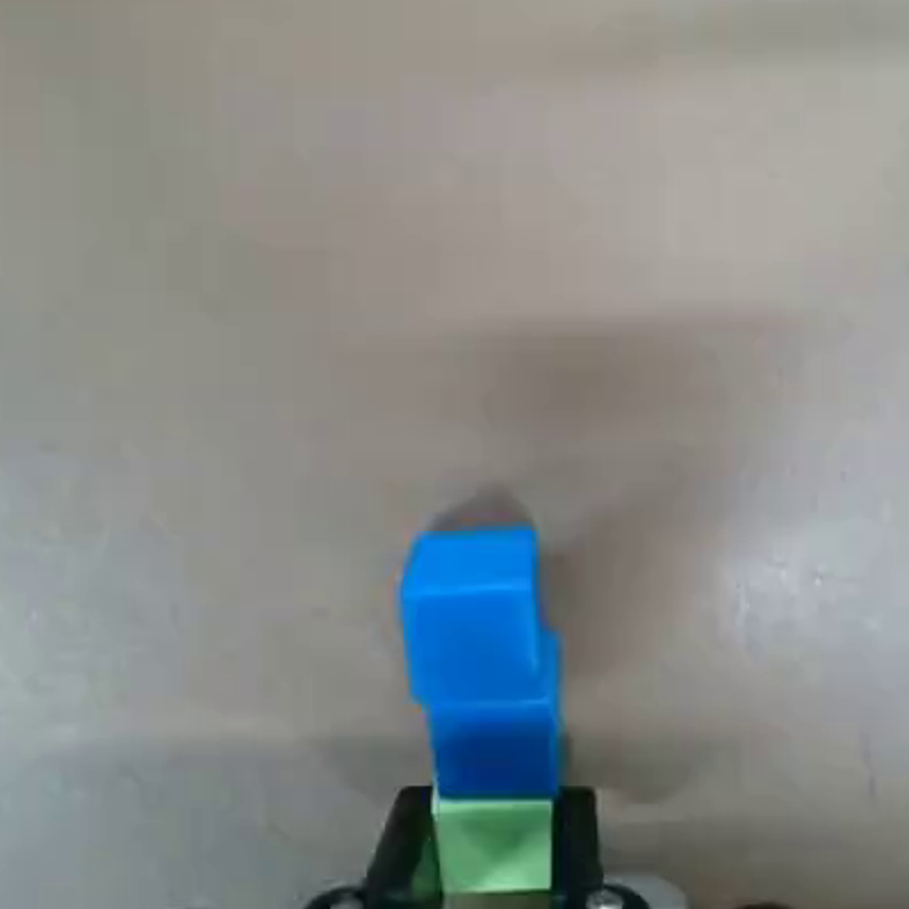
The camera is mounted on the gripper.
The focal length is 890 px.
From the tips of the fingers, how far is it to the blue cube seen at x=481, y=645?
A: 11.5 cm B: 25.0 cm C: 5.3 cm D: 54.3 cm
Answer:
C: 5.3 cm
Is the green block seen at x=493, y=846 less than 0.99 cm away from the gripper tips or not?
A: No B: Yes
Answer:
A: No
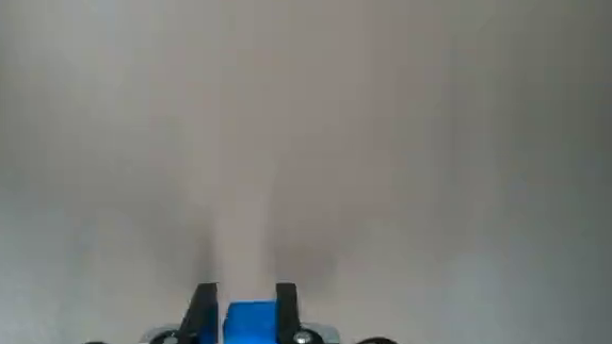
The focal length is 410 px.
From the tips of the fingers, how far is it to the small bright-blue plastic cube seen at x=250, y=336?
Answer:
1.8 cm.
